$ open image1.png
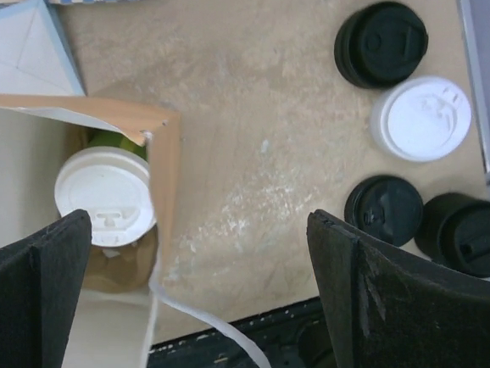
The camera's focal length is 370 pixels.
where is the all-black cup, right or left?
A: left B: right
B
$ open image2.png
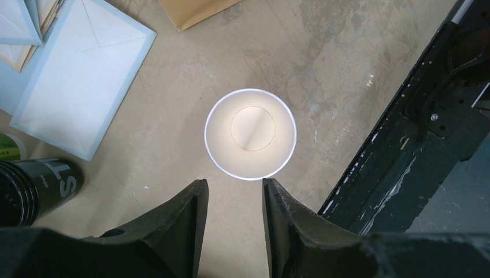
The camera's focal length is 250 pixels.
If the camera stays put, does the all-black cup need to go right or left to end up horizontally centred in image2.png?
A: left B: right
B
